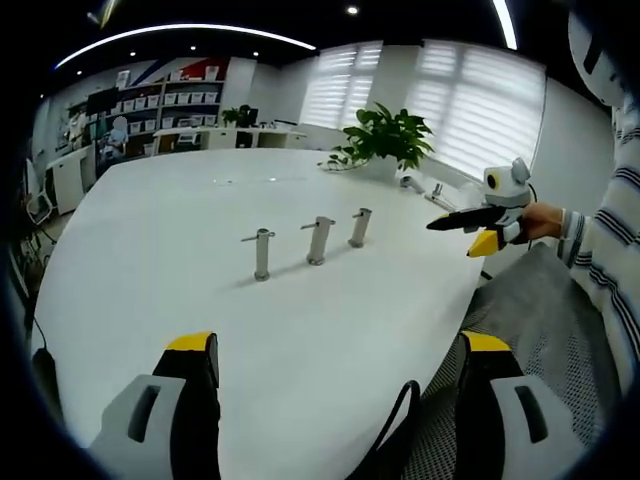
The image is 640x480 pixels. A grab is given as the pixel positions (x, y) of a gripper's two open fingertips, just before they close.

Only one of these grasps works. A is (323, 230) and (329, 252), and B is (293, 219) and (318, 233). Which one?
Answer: A

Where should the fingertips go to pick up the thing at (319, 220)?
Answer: [[302, 233], [332, 249]]

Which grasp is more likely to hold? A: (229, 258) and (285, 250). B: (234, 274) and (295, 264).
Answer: A

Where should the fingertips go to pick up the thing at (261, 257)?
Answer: [[248, 245], [276, 265]]

